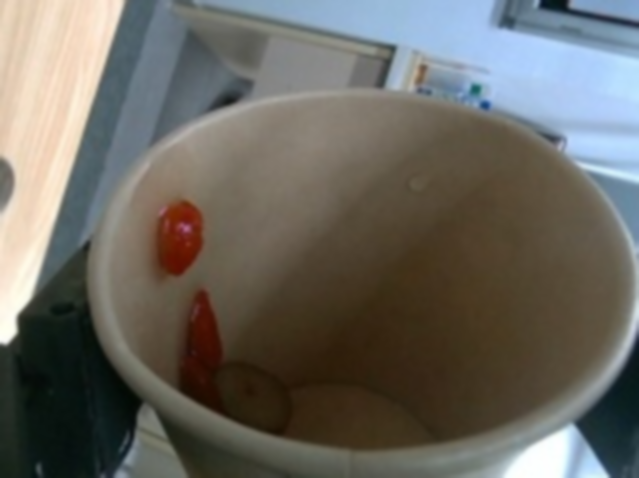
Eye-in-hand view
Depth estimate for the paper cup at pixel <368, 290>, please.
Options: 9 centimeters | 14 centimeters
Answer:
14 centimeters
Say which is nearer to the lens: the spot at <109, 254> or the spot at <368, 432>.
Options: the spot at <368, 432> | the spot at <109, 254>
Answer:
the spot at <109, 254>
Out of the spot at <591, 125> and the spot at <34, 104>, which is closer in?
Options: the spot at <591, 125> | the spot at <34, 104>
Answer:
the spot at <34, 104>
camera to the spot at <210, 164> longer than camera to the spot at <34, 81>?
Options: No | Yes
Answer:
No
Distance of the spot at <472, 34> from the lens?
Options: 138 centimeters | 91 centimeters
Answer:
138 centimeters
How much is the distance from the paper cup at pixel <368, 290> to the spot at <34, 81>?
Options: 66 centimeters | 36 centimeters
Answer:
36 centimeters
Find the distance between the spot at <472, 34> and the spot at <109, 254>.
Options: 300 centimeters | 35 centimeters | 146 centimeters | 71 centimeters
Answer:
146 centimeters
